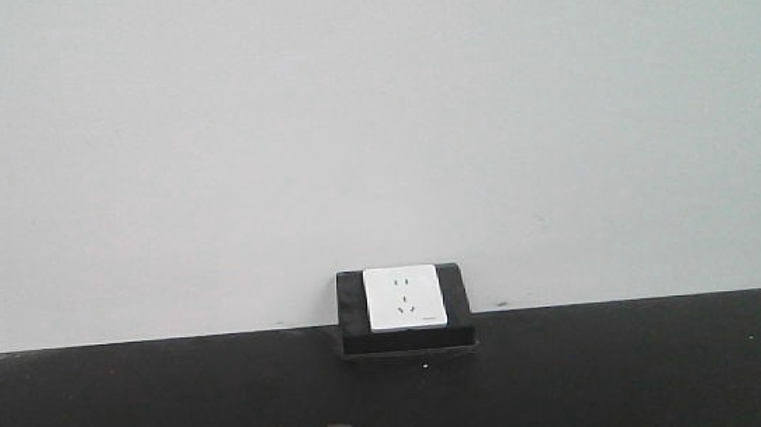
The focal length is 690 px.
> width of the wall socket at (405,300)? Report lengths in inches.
About 3.3 in, judging by the image.
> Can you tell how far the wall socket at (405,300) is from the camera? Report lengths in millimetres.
780 mm, roughly.
